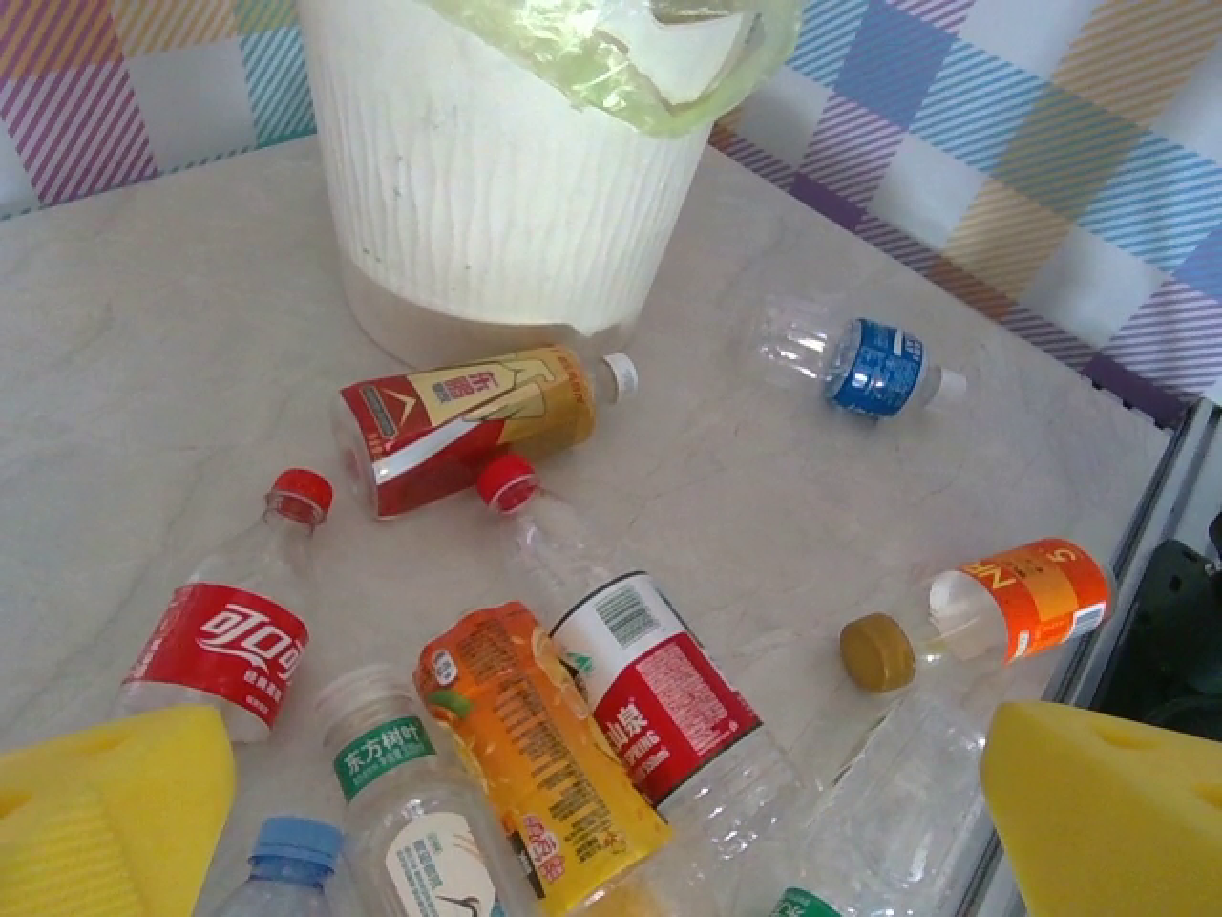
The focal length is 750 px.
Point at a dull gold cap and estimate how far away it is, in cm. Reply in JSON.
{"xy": [875, 650], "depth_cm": 39.2}
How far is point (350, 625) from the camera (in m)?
0.384
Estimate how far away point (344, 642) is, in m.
0.377
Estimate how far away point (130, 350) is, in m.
0.468
